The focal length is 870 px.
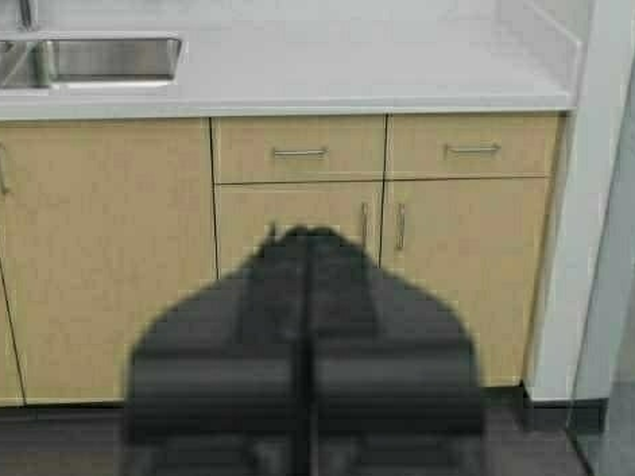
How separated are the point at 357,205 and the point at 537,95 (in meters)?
0.398

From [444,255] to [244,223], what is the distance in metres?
0.405

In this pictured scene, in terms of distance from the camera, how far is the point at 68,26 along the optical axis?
6.521 ft

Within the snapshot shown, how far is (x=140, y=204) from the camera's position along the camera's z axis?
1.662 metres

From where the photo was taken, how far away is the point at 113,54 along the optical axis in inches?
76.17

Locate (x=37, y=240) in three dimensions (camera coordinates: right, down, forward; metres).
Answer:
(-0.539, 0.005, 1.695)

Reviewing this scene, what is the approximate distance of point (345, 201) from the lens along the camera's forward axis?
5.529ft

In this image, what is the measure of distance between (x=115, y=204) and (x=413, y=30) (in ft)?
2.618

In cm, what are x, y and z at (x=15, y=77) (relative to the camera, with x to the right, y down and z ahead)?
(-60.9, -32.4, 176.0)

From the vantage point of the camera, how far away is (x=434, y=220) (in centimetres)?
171.4

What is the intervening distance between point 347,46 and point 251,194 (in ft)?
1.392

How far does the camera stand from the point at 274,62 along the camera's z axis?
5.765 feet

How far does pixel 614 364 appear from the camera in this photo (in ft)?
5.741

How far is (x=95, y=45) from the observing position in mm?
1922

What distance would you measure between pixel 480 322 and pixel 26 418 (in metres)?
1.010

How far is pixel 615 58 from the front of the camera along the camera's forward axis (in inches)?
60.90

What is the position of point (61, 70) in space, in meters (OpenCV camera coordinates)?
(-0.570, -0.373, 1.942)

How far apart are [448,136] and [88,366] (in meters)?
0.880
